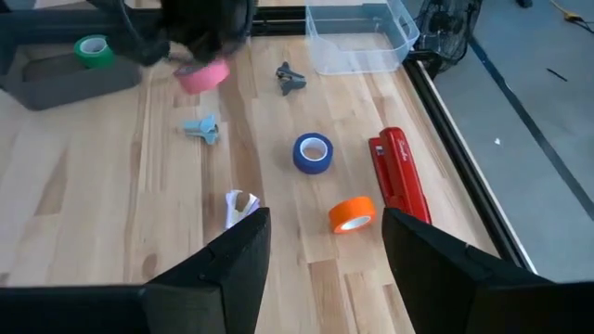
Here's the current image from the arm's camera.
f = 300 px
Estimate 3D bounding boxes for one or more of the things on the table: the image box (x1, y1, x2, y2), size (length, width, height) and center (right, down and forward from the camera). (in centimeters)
1. light blue clamp: [183, 115, 218, 145], [5.0, 3.1, 2.9], [-15.1, -5.6, 47.3] cm
2. blue tape roll: [293, 133, 333, 174], [6.3, 6.0, 2.6], [2.4, -1.9, 47.1] cm
3. dark gray clamp: [276, 61, 306, 96], [5.0, 4.4, 2.7], [-1.2, -16.2, 55.2] cm

